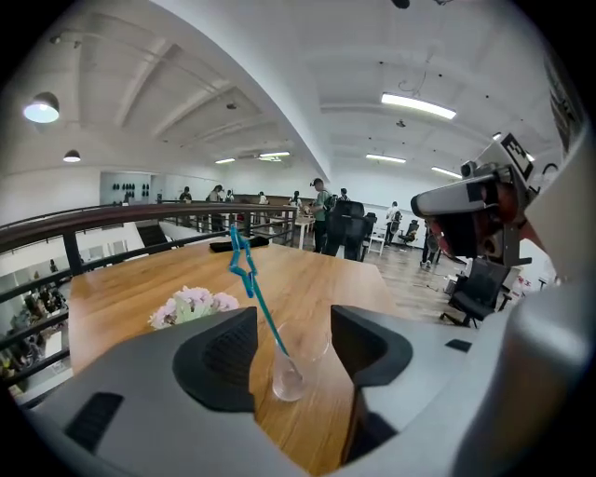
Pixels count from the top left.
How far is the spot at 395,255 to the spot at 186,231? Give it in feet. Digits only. 19.2
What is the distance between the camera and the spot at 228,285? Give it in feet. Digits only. 1.3
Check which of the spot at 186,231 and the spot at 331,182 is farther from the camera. spot at 331,182
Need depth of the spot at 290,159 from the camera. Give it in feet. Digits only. 15.4
